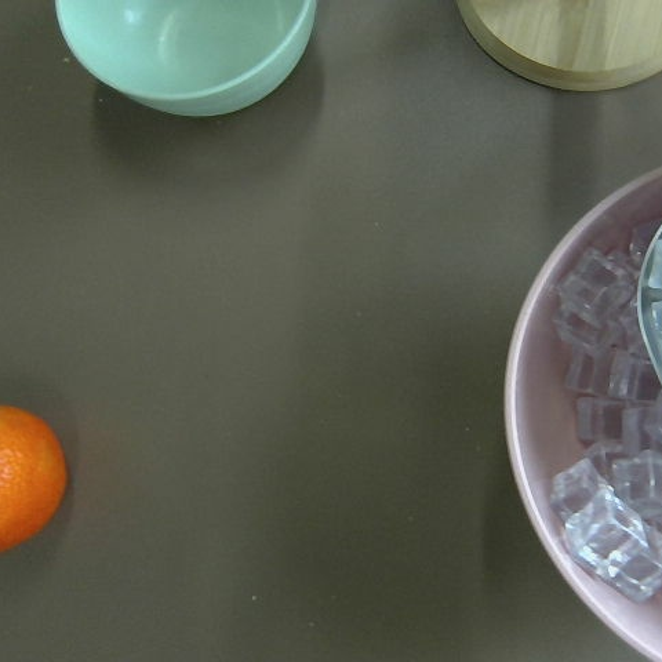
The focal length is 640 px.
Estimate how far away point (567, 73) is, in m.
0.35
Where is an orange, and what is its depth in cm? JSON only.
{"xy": [21, 462], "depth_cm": 30.0}
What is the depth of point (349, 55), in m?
0.37
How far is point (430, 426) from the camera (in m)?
0.33
